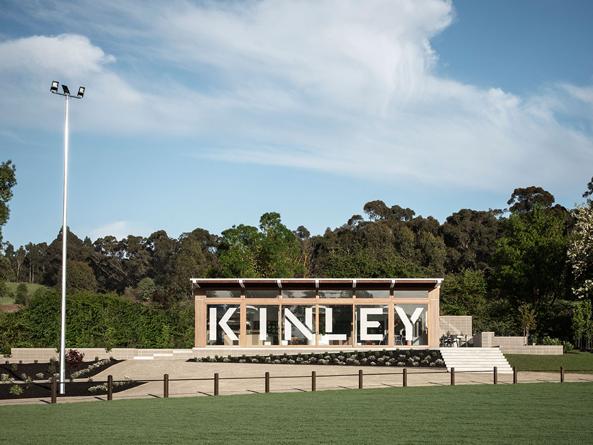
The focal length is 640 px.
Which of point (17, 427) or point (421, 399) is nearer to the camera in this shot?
point (17, 427)

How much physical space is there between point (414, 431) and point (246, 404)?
588 centimetres

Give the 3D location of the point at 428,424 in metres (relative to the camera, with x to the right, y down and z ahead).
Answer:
(2.65, 4.05, 12.66)

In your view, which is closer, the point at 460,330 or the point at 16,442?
the point at 16,442

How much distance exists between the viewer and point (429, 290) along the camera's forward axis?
110ft

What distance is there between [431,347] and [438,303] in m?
2.33

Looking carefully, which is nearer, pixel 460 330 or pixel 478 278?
pixel 460 330

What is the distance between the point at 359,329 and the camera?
3379 cm

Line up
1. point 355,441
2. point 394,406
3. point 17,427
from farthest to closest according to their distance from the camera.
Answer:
point 394,406 > point 17,427 > point 355,441

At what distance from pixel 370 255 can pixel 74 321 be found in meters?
37.1

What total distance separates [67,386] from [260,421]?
11.3m

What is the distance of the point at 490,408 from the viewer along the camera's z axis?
49.2 ft

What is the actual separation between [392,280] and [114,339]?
15.0m

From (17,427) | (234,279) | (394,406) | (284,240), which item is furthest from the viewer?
(284,240)

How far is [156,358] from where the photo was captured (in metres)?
32.0

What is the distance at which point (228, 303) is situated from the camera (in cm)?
3405

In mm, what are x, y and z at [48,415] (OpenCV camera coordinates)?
(-5763, 4489, 14922)

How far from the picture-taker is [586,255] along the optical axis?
35837 millimetres

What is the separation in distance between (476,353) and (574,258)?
34.8ft

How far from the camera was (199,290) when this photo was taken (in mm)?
34281

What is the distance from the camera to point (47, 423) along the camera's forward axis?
13.5m

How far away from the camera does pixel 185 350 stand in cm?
3283

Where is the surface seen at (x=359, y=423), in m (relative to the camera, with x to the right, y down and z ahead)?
(1.30, 4.15, 13.08)
